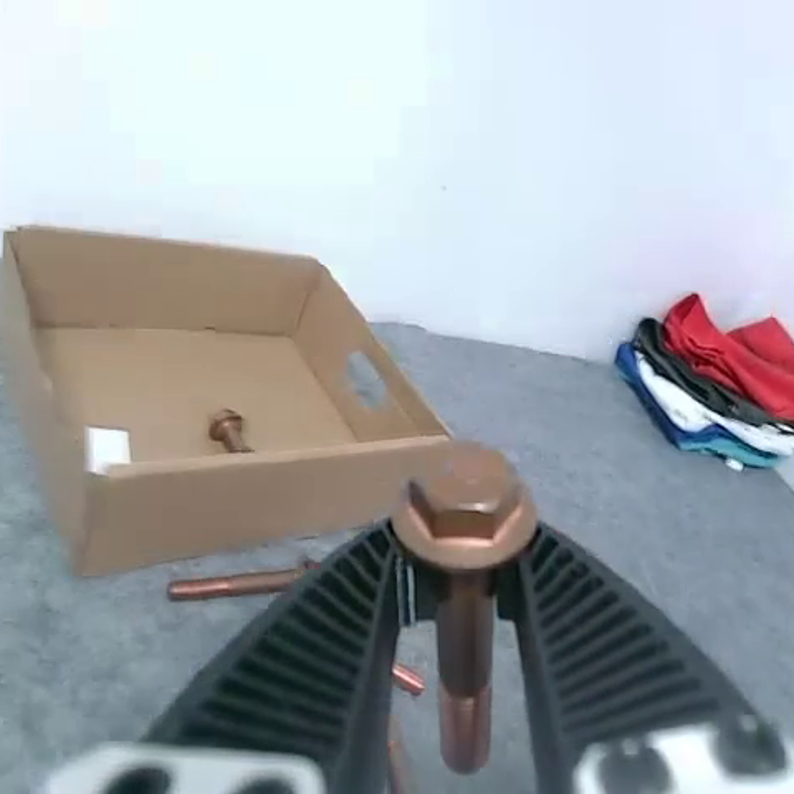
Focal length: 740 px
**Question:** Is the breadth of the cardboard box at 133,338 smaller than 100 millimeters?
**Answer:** nope

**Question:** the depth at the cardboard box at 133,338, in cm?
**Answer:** 46.7 centimeters

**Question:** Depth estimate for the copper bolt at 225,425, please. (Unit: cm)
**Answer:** 42.4 centimeters

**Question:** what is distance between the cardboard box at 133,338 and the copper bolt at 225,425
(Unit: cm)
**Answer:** 10.0 centimeters

